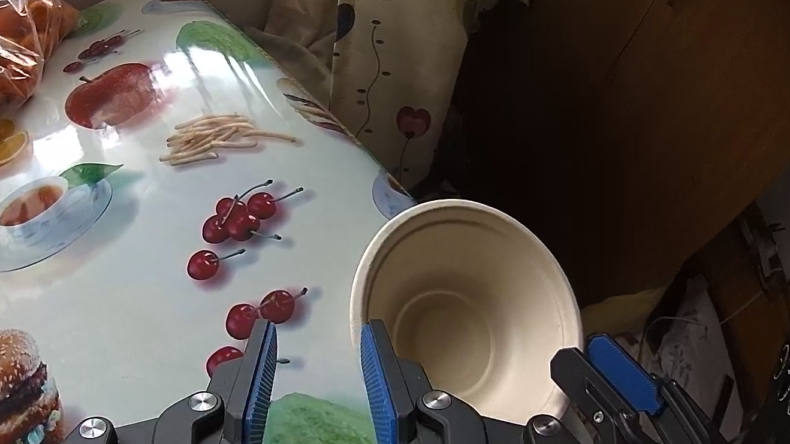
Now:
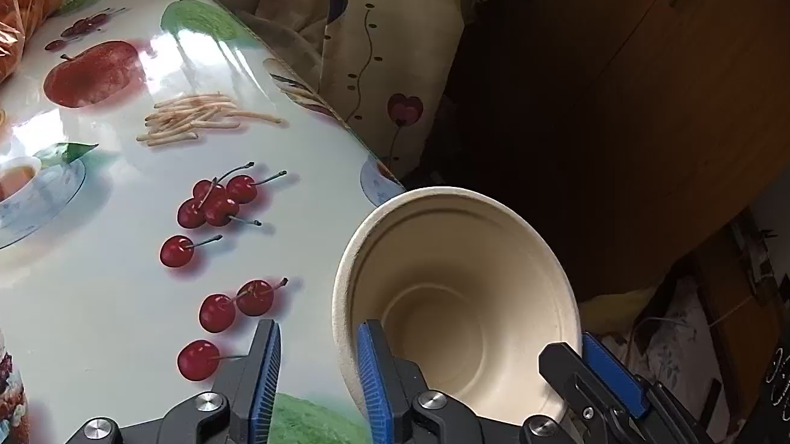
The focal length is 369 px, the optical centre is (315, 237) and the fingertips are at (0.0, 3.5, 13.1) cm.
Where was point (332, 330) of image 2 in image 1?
[350, 334]
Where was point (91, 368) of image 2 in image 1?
[125, 375]
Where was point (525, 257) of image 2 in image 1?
[530, 265]
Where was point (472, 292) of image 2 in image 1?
[479, 297]
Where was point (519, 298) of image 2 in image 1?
[525, 303]
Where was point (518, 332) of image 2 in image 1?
[524, 334]
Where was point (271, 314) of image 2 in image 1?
[291, 321]
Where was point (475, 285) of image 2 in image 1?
[483, 291]
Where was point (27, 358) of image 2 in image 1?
[62, 366]
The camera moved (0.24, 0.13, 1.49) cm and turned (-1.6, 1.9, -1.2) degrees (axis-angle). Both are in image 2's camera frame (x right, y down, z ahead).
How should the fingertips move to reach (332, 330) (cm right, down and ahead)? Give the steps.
In image 1: (350, 334)
Lens distortion: small
Corrected for the turn = (350, 334) rotated by (1.6, -1.9, 1.2) degrees = (336, 323)
Disparity in y = 323 − 330 = -7 px, too small to triangulate
Estimated depth ≈ 13.0 cm
Right of the camera = (x − centre x) × depth ÷ focal length = (332 − 315) × 13.0 ÷ 369 = 0.6 cm
Down from the camera = (y − centre y) × depth ÷ focal length = (330 − 237) × 13.0 ÷ 369 = 3.3 cm
From the fingertips = (right, down, depth) − fingertips = (0.6, 3.3, 13.0) − (0.0, 3.5, 13.1) = (0.6, -0.2, -0.1) cm
Between the fingers? yes
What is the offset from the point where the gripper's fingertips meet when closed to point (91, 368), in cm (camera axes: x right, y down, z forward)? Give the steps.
In image 1: (125, 375)
Lens distortion: too large to triangulate
Estimated depth ≈ 14.1 cm
Right of the camera ≈ -10.4 cm
Down from the camera ≈ 6.1 cm
From the fingertips = (right, down, depth) − fingertips = (-10.4, 6.1, 14.1) − (0.0, 3.5, 13.1) = (-10.4, 2.6, 1.0) cm
Between the fingers? no
